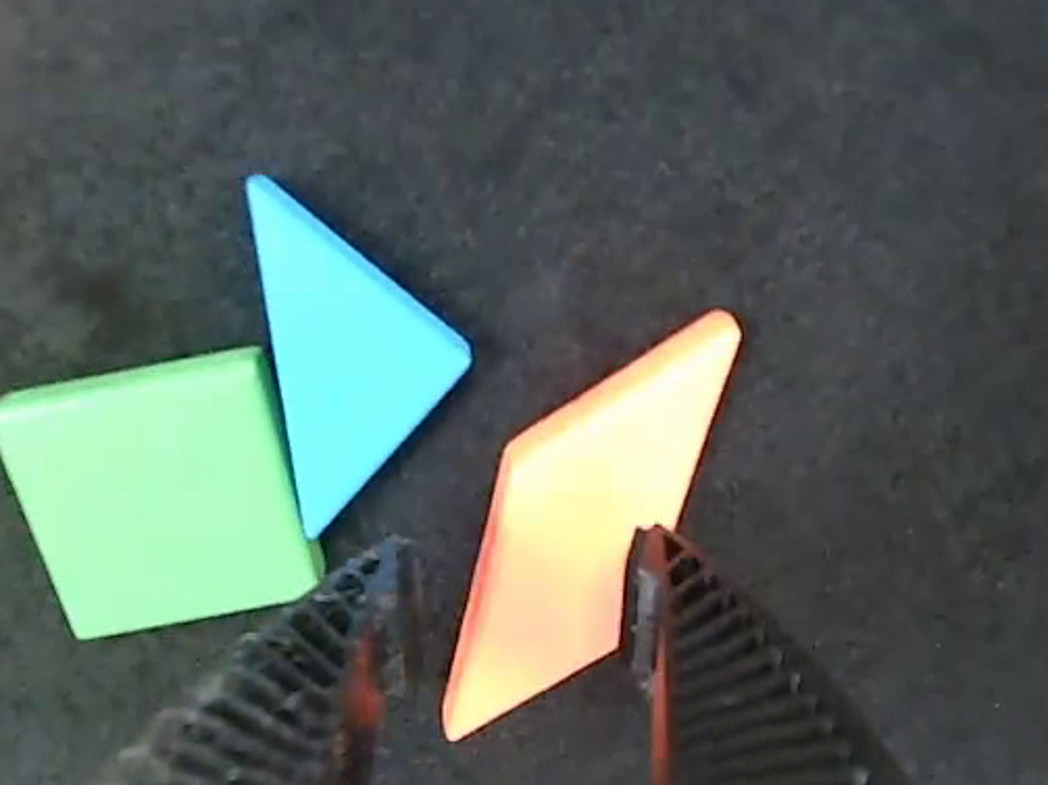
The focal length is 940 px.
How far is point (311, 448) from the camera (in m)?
0.124
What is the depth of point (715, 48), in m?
0.119
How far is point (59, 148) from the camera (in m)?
0.116
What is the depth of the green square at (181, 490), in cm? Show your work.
Actual size ≈ 3.5 cm
Opposite edges: (28, 521), (287, 469)
Size in pixels = √((287 − 28)² + (521 − 469)²) = 264 px
Distance = focal length × actual size ÷ size in pixels = 940 × 3.5 ÷ 264 = 12.5 cm
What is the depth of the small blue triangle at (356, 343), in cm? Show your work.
Actual size ≈ 2.2 cm
Opposite edges: (276, 357), (448, 328)
Size in pixels = √((448 − 276)² + (357 − 328)²) = 174 px
Distance = focal length × actual size ÷ size in pixels = 940 × 2.2 ÷ 174 = 11.9 cm
